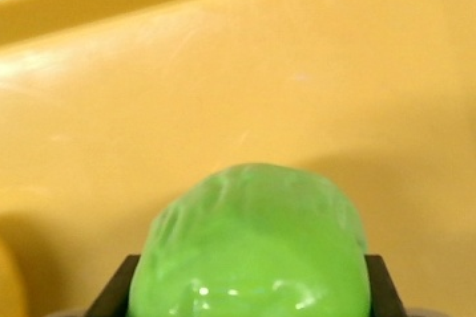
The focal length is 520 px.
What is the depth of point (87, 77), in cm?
21.1
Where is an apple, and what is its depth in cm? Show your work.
Location: (245, 295)
Edges: (129, 292), (370, 292)
Size in the image = 370 − 129 = 241 px
True size ≈ 6.1 cm
Distance = focal length × true size ÷ size in the image = 520 × 6.1 ÷ 241 = 13.2 cm
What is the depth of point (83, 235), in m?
0.215
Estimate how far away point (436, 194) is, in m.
0.209
